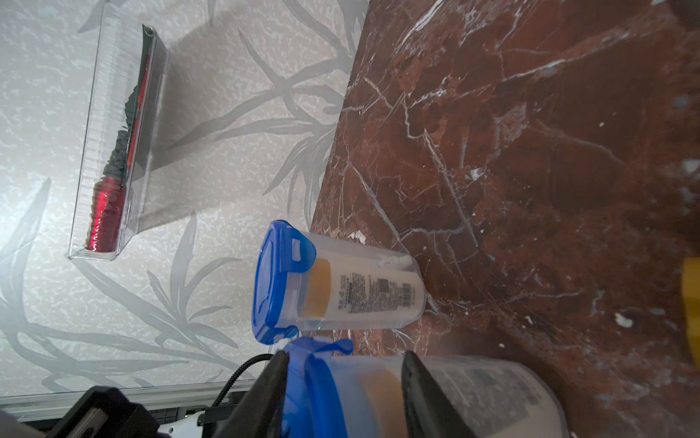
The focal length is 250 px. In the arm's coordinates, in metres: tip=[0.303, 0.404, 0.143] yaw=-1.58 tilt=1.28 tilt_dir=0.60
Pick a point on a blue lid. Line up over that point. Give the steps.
Blue lid: pixel (288, 251)
Where the gripper would land: (537, 357)
Offset right in the image ≈ -0.067 m
Offset up in the image ≈ 0.059 m
Image right, in the arm's axes = (cos(yaw), sin(yaw)) = (cos(-1.58), sin(-1.58)) = (-0.009, -1.000)
Image up, in the arm's axes = (-sin(yaw), cos(yaw)) = (1.000, -0.009)
Move = offset right × image right + offset up × image up = -0.067 × (-0.009, -1.000) + 0.059 × (1.000, -0.009) = (0.060, 0.066) m
New position = tip + move = (0.303, 0.404) + (0.060, 0.066) = (0.363, 0.470) m
Length of the move = √(0.060² + 0.066²) = 0.089 m
Lined up before the move (within 0.02 m)? 0.089 ≥ 0.02, so no
